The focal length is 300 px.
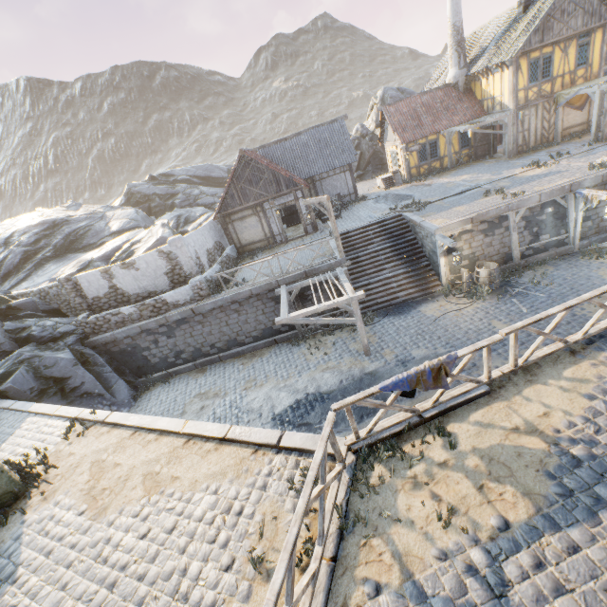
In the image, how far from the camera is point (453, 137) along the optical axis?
2345cm

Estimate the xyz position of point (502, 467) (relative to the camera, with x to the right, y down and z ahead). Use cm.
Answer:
(318, 262, 486)

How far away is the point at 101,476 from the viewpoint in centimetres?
729

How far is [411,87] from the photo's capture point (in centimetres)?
7681

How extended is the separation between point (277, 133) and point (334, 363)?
7949 cm

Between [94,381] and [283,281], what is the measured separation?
10291mm

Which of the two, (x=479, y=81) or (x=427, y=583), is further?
(x=479, y=81)

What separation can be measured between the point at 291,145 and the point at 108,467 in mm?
23152

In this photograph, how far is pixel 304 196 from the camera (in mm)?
19141

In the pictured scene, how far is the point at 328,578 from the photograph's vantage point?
14.0 ft

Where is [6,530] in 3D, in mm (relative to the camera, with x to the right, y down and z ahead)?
(-6632, 5067, 6770)

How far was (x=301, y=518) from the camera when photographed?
12.9 feet

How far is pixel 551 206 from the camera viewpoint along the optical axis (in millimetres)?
14492

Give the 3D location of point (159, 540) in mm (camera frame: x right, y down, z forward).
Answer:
(-2615, 4307, 5523)

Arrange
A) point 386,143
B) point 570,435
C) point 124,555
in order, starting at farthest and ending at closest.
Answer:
point 386,143, point 124,555, point 570,435

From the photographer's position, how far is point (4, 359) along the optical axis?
13.1 meters

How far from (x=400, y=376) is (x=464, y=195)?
15.9 meters

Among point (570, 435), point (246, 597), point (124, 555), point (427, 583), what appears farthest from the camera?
point (124, 555)

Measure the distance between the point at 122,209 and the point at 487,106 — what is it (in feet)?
103

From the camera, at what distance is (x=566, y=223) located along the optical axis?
14750 mm

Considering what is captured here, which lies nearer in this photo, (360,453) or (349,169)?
(360,453)

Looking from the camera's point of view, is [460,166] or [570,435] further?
[460,166]

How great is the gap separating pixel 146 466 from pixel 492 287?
50.7 feet
